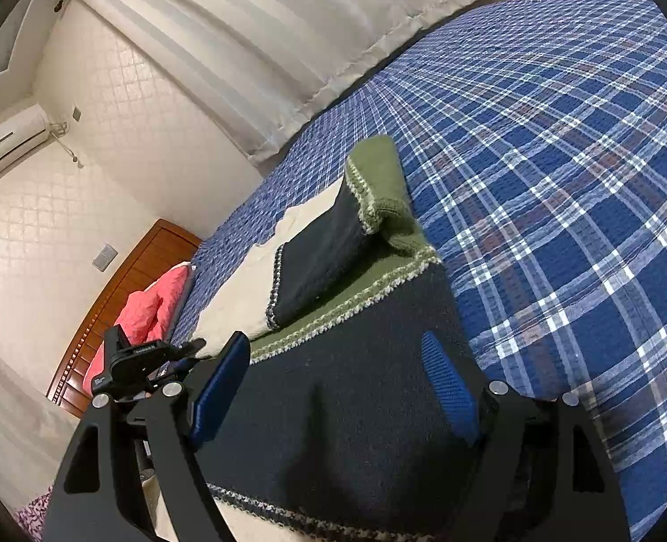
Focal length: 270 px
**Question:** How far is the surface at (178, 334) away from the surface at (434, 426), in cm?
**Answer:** 82.1 centimeters

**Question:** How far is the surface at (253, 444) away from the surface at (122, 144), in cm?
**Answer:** 179.0 centimeters

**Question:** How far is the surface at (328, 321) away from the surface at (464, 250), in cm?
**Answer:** 9.9 centimeters

